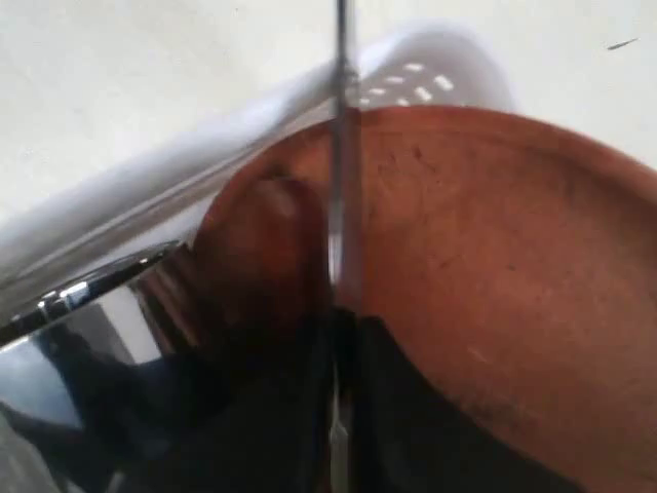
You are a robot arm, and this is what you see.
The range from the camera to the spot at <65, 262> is 15.6cm.
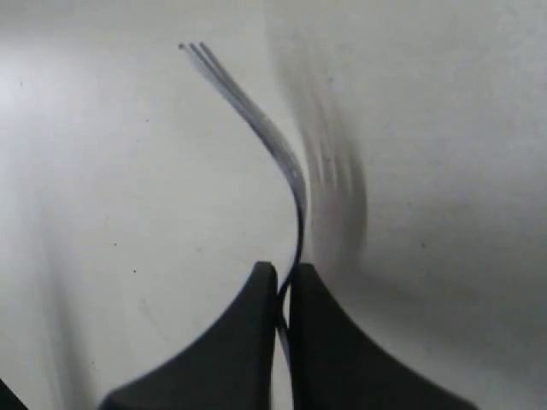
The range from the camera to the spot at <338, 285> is 13.0cm.
